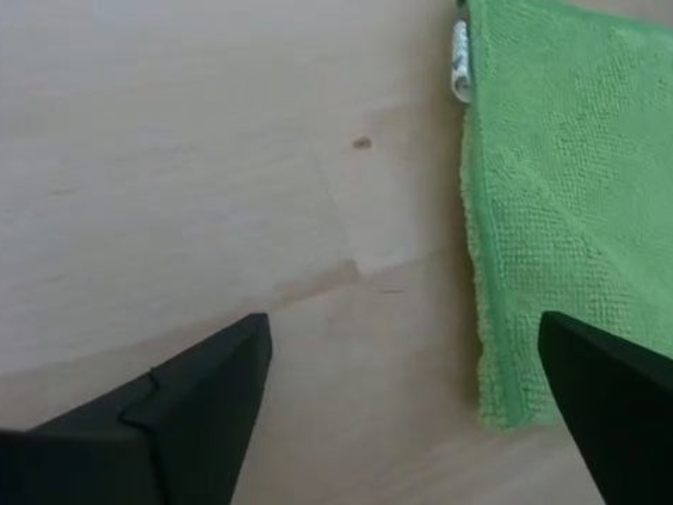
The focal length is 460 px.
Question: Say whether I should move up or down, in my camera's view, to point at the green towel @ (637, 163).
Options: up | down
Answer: up

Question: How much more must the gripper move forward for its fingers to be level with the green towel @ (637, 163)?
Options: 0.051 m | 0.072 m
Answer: 0.072 m

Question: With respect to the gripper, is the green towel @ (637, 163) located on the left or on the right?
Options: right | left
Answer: right

